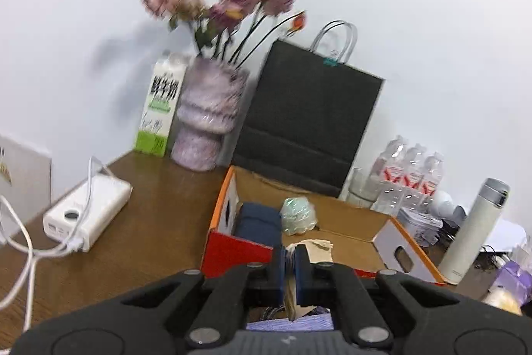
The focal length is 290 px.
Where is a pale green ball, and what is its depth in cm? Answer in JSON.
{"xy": [298, 215], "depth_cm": 46.0}
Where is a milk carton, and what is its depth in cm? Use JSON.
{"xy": [164, 103], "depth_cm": 56.0}
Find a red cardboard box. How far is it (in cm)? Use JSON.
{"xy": [235, 250], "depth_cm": 28.9}
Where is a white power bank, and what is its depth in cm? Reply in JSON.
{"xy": [88, 215], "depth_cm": 27.6}
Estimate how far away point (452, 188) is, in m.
0.780
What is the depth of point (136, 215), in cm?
36.7
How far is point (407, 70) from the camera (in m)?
0.663
